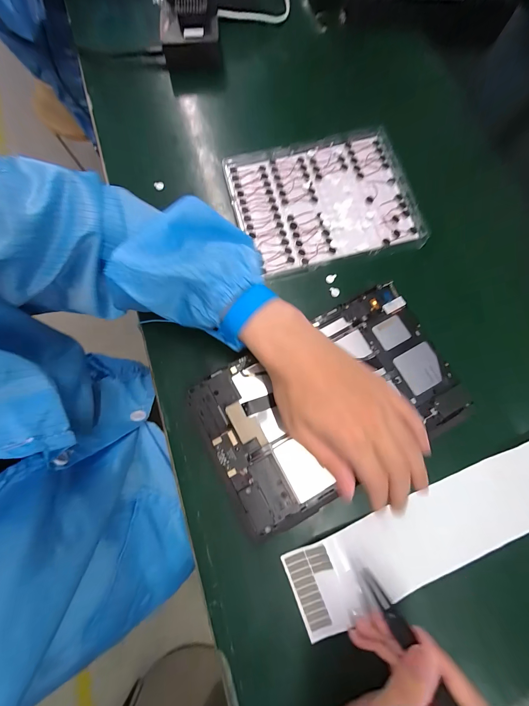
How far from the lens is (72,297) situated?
0.287 meters

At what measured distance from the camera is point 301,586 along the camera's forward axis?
24.7 centimetres

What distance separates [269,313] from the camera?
0.211m

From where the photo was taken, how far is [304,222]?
323 mm

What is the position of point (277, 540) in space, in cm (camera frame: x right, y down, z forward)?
(1.2, 17.8, 25.4)

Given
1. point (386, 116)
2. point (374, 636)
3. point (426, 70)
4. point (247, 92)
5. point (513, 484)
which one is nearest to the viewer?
point (374, 636)

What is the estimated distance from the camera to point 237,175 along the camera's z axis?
33.4 cm

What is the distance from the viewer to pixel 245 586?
246 millimetres

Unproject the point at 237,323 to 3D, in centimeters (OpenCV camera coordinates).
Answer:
(-2.1, -2.3, 21.1)

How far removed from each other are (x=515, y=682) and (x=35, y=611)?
38.8cm

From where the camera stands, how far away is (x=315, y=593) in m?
0.244

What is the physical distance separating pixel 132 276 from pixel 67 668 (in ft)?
1.373

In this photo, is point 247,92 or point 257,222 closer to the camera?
point 257,222

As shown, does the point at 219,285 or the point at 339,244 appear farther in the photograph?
the point at 339,244

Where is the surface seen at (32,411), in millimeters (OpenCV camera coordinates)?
(-163, 41, 189)

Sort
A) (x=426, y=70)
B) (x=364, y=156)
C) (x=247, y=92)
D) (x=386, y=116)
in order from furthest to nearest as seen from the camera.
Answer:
(x=386, y=116), (x=426, y=70), (x=247, y=92), (x=364, y=156)

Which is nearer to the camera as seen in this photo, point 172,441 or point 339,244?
point 172,441

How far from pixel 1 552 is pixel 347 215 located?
43.9cm

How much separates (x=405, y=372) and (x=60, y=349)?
0.383 metres

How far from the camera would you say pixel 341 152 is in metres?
0.342

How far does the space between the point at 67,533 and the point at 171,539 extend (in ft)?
0.626

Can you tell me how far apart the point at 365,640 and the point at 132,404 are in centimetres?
35.7

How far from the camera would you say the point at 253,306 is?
21.2 centimetres
